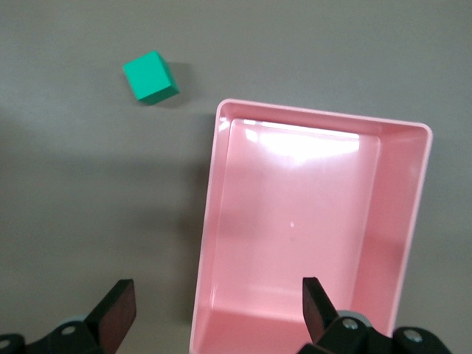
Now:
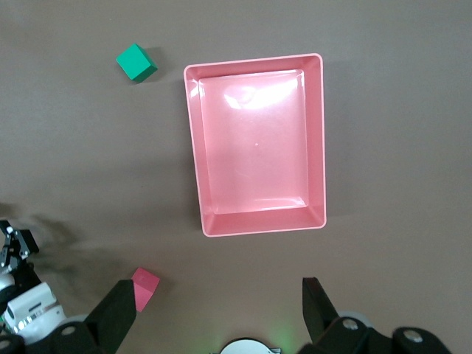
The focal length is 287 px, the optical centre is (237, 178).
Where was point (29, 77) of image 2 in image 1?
[0, 64]
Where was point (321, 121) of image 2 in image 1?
[409, 224]
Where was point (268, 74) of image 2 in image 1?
[331, 133]
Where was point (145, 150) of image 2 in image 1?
[135, 198]
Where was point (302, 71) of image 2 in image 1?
[378, 141]
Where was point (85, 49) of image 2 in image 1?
[87, 44]
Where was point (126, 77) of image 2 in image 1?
[132, 94]
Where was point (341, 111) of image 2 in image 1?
[420, 205]
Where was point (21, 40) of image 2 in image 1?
[0, 14]
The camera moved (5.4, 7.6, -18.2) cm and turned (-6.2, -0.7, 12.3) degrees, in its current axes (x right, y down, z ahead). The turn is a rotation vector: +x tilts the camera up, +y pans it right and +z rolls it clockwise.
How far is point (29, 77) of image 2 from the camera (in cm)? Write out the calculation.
In image 1: (0, 64)
Lens distortion: small
Without the rotation = (0, 64) rotated by (6.2, 0.7, -12.3) degrees = (-26, 84)
Disparity in x = -26 - 29 = -55 px
Pixels from centre = -26 - 237 = -263 px
Depth = (focal length · move right - pixels from centre · move ahead) / disparity = (287 · 5.4 - (-263) · (-18.2)) / (-55) = (1549.8 - 4786.6) / (-55) = -3236.8 / (-55) = 58.9 cm
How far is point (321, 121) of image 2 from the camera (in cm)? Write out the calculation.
In image 1: (409, 224)
Lens distortion: small
Without the rotation = (409, 224) rotated by (6.2, 0.7, -12.3) degrees = (416, 155)
Disparity in x = 416 - 321 = 95 px
Pixels from centre = 416 - 237 = 179 px
Depth = (focal length · move right - pixels from centre · move ahead) / disparity = (287 · 5.4 - 179 · (-18.2)) / 95 = (1549.8 - (-3257.8)) / 95 = 4807.6 / 95 = 50.6 cm
